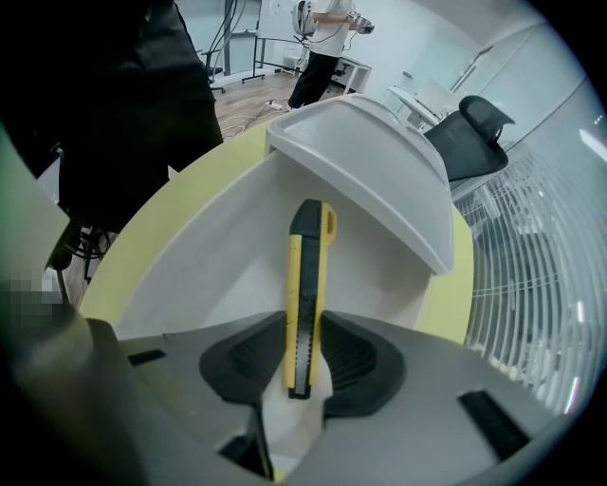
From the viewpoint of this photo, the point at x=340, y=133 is 11.8 centimetres away.
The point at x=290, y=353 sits 9.7 centimetres from the camera.
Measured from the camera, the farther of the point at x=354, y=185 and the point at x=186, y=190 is the point at x=186, y=190.
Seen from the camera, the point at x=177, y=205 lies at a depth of 14.0 centimetres.
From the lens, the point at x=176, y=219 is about 13.5 centimetres away.
